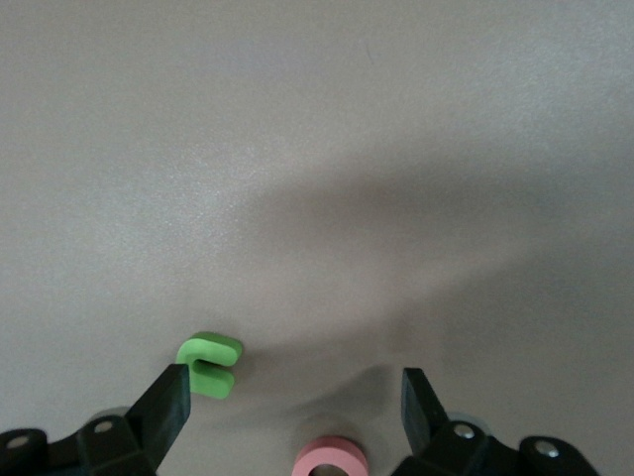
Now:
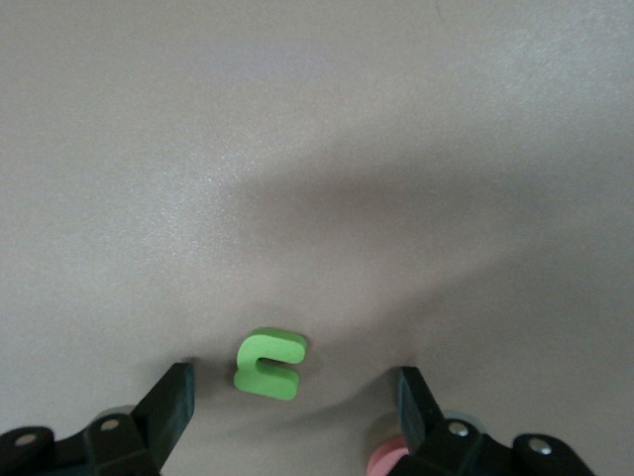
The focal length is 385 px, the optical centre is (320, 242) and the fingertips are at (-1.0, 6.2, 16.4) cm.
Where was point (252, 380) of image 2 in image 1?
[189, 379]
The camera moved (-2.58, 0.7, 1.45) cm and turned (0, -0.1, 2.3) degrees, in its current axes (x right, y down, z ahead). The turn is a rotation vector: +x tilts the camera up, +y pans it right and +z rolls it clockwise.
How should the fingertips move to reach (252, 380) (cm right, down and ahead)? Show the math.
Match in image 1: (189, 379)
Lens distortion: small
With the camera's turn undone = (189, 379) rotated by (0, 0.1, -2.3) degrees = (195, 384)
Disparity in x = 195 - 252 = -57 px
Pixels from centre = 195 - 320 = -125 px
Depth = (focal length * move right - pixels from centre * move ahead) / disparity = (385 * (-2.58) - (-125) * 1.45) / (-57) = (-993.3 - (-181.25)) / (-57) = -812.05 / (-57) = 14.2 cm
Right of the camera = (x - centre x) * depth / focal length = (252 - 320) * 14.2 / 385 = -2.5 cm
Down from the camera = (y - centre y) * depth / focal length = (380 - 242) * 14.2 / 385 = 5.1 cm
From the fingertips = (right, down, depth) - fingertips = (-2.5, 5.1, 14.2) - (-1.0, 6.2, 16.4) = (-1.5, -1.1, -2.2) cm
Would closing now pinch that exact spot? maybe
